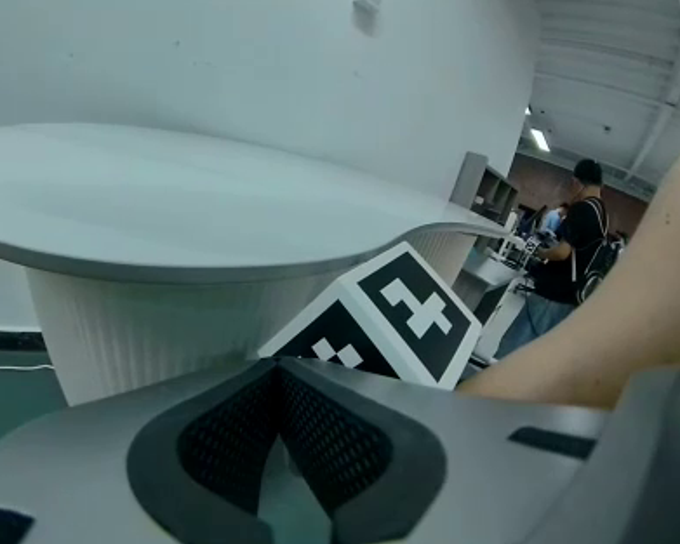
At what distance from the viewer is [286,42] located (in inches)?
21.54

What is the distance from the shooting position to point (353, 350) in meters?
0.110

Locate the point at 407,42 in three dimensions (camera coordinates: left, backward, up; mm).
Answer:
(-311, -792, 844)

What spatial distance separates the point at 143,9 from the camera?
11.55 inches

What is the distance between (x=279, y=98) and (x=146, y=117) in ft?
1.211

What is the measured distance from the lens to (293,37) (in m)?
0.550

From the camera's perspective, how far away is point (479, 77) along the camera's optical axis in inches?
46.55

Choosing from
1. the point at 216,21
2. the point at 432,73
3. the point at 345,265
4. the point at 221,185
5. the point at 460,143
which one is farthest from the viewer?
the point at 460,143

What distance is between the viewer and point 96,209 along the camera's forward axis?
8.7 cm

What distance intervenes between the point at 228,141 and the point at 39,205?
0.592m

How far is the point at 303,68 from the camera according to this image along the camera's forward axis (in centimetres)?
62.1

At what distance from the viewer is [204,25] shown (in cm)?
40.0

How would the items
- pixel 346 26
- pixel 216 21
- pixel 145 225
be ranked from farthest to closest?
pixel 346 26 > pixel 216 21 > pixel 145 225

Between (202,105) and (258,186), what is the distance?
0.515m

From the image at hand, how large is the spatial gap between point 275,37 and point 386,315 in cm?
78.0

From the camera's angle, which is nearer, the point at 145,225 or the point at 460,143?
the point at 145,225

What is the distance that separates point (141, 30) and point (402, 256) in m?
0.714

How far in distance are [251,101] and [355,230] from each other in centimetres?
62.4

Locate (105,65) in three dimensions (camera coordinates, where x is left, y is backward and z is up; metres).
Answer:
(0.493, -0.312, 0.453)

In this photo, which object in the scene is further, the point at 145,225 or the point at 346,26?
the point at 346,26

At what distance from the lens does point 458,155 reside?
137.1cm

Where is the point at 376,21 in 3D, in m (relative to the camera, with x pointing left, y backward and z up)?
(-0.178, -0.671, 0.827)

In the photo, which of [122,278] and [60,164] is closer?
[122,278]
